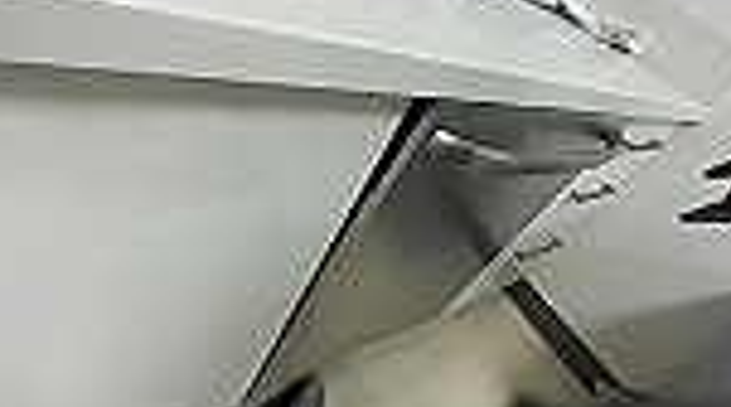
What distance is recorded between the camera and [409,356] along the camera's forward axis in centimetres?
125.6

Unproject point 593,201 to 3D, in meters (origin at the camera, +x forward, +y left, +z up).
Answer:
(1.260, -0.666, 0.007)

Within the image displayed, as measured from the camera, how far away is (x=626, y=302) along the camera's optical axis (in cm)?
132.2

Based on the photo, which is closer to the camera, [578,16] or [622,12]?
[578,16]

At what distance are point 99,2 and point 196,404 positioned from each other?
725mm

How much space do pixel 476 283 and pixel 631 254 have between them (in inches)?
19.30

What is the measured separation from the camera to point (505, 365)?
138.3cm

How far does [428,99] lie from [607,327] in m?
1.264

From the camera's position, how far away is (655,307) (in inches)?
49.76

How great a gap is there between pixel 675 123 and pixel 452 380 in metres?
0.915

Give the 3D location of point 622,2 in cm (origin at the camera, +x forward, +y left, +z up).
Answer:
(122.4, -73.2, 57.4)

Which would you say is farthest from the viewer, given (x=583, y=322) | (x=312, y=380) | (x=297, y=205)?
(x=583, y=322)

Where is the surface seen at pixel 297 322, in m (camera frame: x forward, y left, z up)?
(0.725, 0.110, -0.195)

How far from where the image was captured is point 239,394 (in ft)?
2.750

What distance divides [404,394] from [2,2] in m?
1.162

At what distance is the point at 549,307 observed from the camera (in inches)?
58.94

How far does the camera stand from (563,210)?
1.143 m

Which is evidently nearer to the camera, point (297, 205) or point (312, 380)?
point (312, 380)

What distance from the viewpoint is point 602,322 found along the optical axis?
1.379 metres

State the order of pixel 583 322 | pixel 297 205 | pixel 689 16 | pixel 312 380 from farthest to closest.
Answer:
pixel 583 322, pixel 689 16, pixel 297 205, pixel 312 380

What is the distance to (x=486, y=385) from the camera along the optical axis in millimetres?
1296

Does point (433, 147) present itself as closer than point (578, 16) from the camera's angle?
Yes

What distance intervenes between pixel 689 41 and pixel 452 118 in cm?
105.8
